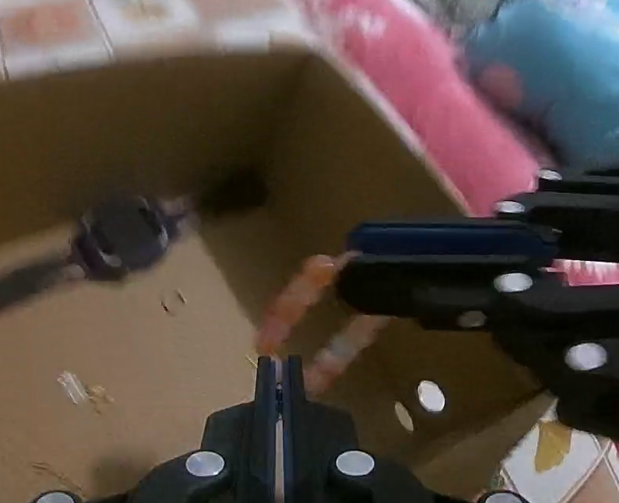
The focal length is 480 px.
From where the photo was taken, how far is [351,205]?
25.8 cm

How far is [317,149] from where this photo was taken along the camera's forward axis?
0.867 ft

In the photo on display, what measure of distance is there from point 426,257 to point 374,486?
0.062 metres

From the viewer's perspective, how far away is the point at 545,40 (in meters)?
0.424

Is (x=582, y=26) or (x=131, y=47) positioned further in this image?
(x=582, y=26)

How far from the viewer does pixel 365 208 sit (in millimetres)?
250

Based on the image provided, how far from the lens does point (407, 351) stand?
258mm

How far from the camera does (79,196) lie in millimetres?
231

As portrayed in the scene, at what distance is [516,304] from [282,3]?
0.449 meters

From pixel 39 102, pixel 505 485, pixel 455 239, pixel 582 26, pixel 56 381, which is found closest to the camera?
pixel 455 239

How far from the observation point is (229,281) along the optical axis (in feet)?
0.886

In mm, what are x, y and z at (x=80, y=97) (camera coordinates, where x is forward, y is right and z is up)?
(183, -98, 67)

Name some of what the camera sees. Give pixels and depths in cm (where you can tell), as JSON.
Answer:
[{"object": "open cardboard box", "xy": [41, 163], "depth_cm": 19.6}, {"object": "dark wristwatch", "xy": [119, 244], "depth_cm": 23.7}, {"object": "pink bracelet", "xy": [294, 303]}]

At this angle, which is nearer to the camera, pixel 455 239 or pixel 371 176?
pixel 455 239

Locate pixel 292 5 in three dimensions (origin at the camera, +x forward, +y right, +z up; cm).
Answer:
(45.7, -1.5, 26.0)

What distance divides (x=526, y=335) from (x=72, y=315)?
8.17 inches

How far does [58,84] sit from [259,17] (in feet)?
1.000

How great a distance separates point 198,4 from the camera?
415 mm
